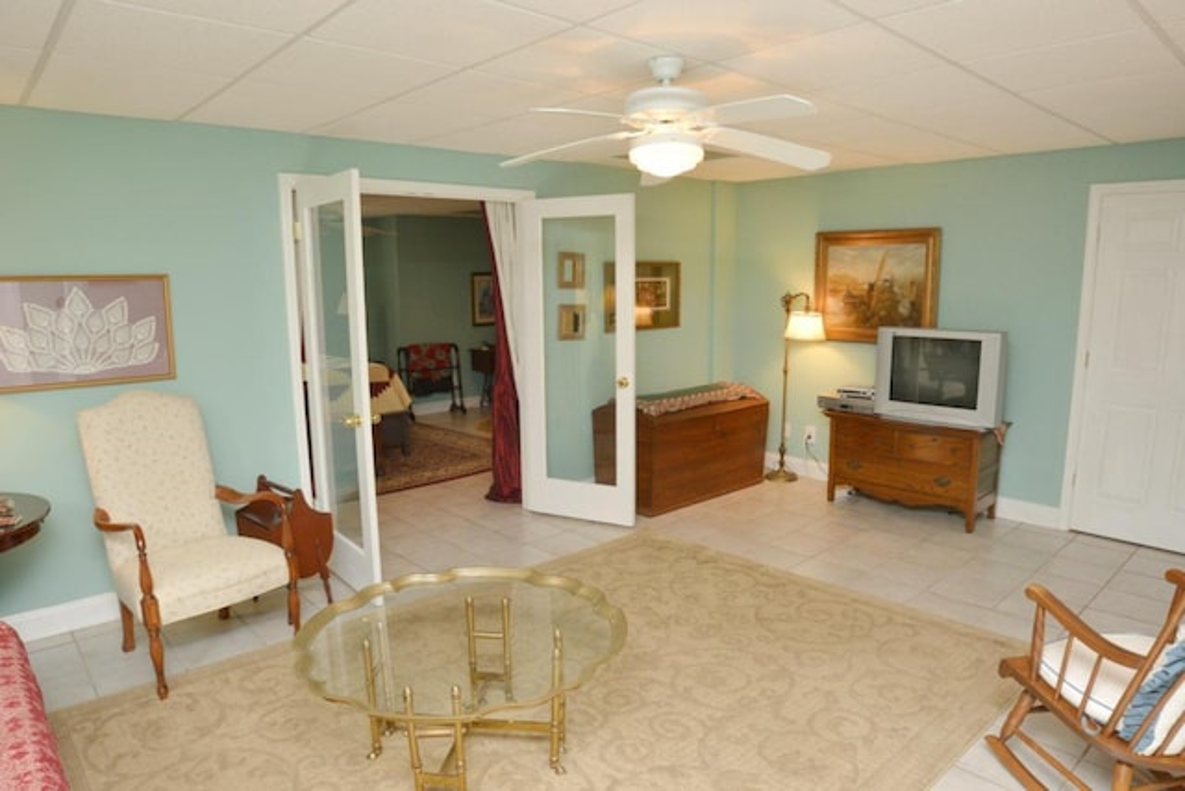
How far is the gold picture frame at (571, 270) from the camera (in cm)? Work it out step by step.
Opposite edges: (571, 251), (571, 289)
True size ≈ 24.8 cm
Size in pixels = 289 − 251 = 38 px
Focal length ≈ 760 px
Depth = focal length × true size / size in pixels = 760 × 24.8 / 38 = 496.0 cm
